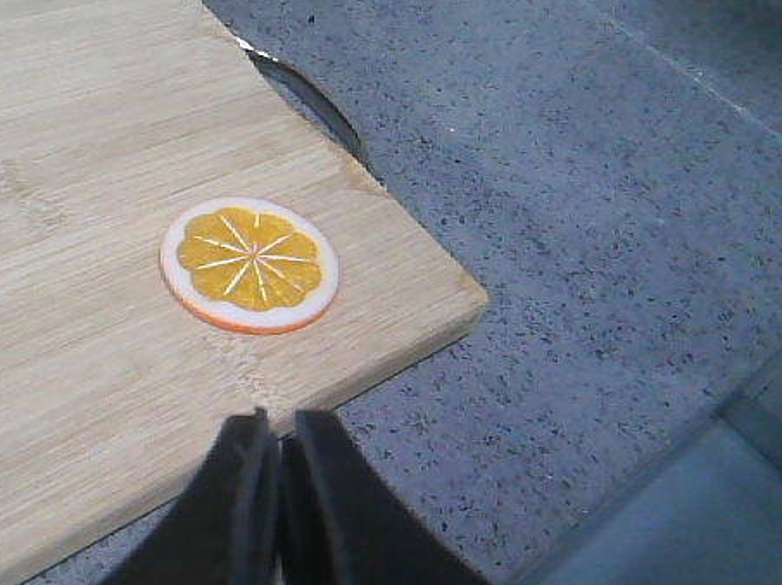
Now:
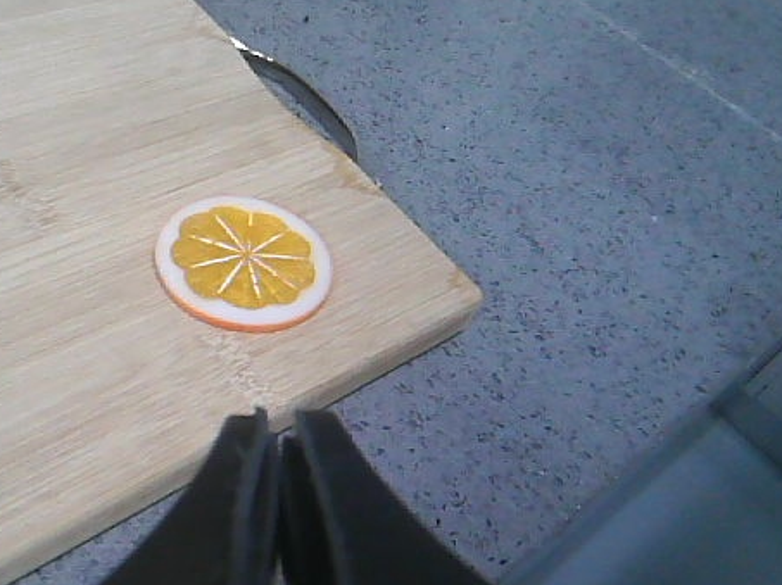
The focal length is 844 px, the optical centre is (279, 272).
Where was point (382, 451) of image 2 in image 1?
[388, 454]
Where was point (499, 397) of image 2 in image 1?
[505, 401]
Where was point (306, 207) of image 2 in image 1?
[312, 209]
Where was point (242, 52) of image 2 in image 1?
[247, 52]
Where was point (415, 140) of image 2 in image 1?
[420, 141]
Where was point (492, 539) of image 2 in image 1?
[499, 543]
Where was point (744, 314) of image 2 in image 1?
[751, 318]
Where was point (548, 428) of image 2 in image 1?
[554, 432]
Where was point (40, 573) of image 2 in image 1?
[45, 577]
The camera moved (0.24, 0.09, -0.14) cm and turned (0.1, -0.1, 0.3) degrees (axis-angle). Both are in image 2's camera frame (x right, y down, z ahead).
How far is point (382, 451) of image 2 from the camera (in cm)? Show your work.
In image 1: (388, 454)
Lens distortion: small
With the camera's turn undone = (388, 454) rotated by (-0.1, 0.1, -0.3) degrees = (390, 455)
Shift in x = 390 - 382 = 8 px, too small to triangulate
Estimated depth ~ 26.1 cm
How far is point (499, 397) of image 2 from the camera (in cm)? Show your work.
In image 1: (505, 401)
Lens distortion: small
With the camera's turn undone = (505, 401) rotated by (-0.1, 0.1, -0.3) degrees = (507, 401)
Shift in x = 507 - 499 = 8 px, too small to triangulate
Estimated depth ~ 28.2 cm
